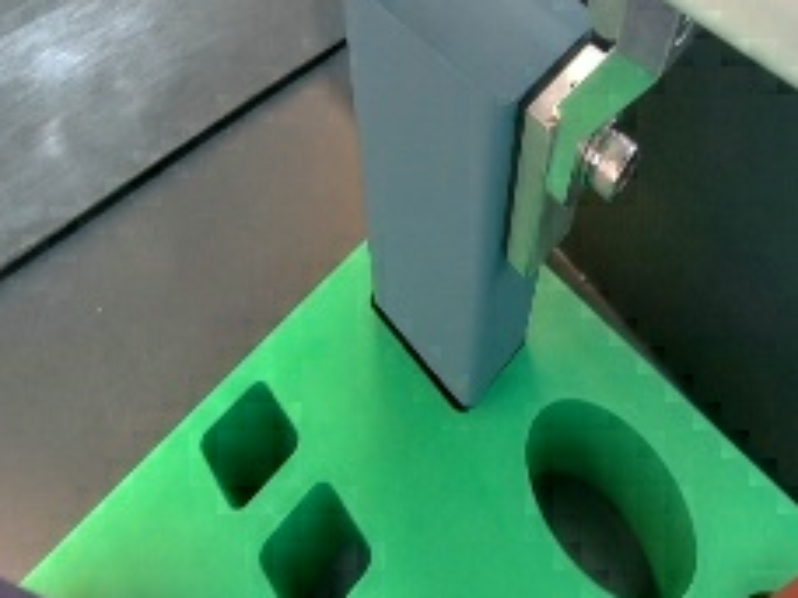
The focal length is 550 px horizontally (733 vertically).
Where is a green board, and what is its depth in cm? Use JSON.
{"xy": [327, 456], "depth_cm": 18.0}
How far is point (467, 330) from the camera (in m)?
0.156
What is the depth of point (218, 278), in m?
0.282
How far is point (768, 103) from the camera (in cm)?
18.0
